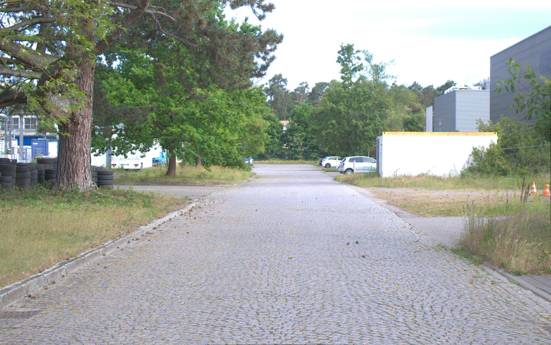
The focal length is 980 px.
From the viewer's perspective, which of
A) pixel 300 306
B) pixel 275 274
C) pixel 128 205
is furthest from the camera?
pixel 128 205

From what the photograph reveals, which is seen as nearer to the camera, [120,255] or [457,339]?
[457,339]

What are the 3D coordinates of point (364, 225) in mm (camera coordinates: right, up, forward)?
(2080, -1289, 22604)

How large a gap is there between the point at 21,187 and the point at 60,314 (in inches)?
845

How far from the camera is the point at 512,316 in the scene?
10.3 meters

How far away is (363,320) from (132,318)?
2286mm

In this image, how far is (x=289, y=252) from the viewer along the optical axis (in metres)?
16.3

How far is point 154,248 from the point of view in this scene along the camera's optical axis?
17482mm

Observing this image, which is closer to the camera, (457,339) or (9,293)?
(457,339)

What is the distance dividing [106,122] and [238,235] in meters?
14.0

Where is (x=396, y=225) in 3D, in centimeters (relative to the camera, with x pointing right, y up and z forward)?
(284, -130, 2279)

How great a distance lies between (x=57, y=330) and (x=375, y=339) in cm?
294

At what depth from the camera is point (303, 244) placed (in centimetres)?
1784

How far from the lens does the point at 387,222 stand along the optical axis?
79.0 feet

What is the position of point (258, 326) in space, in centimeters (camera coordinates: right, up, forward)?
(-14, -147, 924)

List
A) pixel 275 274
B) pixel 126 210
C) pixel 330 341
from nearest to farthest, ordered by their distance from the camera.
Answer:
pixel 330 341
pixel 275 274
pixel 126 210

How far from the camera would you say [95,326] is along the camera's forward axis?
9.48m

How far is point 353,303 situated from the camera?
1071 centimetres

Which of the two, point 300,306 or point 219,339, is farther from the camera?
point 300,306

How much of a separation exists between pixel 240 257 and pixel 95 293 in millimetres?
4093

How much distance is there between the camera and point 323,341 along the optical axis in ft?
27.6

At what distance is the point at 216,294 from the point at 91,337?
2.68m

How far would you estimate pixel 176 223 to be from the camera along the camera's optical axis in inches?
925
